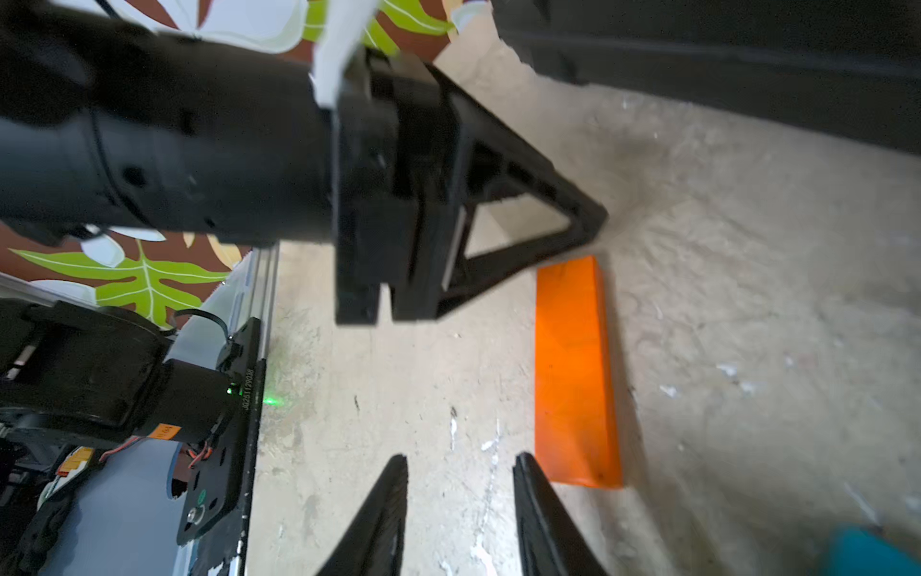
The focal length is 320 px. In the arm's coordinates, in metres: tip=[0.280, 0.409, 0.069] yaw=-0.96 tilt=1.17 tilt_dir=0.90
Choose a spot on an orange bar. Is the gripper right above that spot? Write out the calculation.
Orange bar: pixel (577, 450)
Going straight down, the gripper lands at: (537, 492)
Error right in the image ≈ 0.023 m
Error up in the image ≈ 0.011 m
Image right, in the arm's axes = (cos(yaw), sin(yaw)) = (cos(-0.96), sin(-0.96)) = (0.574, -0.819)
Image up, in the arm's axes = (-sin(yaw), cos(yaw)) = (0.819, 0.574)
Move = error right · image right + error up · image up = 0.023 · (0.574, -0.819) + 0.011 · (0.819, 0.574) = (0.022, -0.013) m
New position = tip + move = (0.280, 0.409) + (0.022, -0.013) = (0.302, 0.396) m
Distance to move = √(0.022² + (-0.013)²) = 0.026 m
Lined up (within 0.02 m)? 0.026 ≥ 0.02, so no
